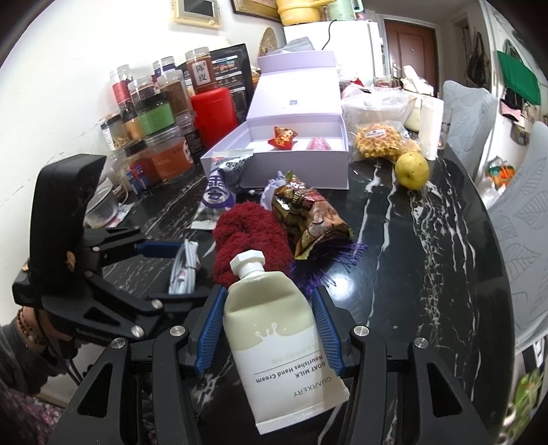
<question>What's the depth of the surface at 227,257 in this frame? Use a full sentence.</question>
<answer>The surface at 227,257 appears at a camera distance of 0.157 meters.</answer>
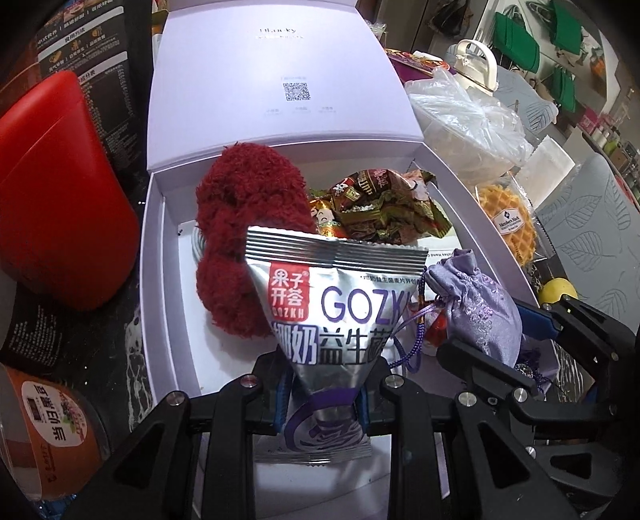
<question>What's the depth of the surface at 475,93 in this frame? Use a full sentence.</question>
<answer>The surface at 475,93 appears at a camera distance of 0.184 meters.</answer>
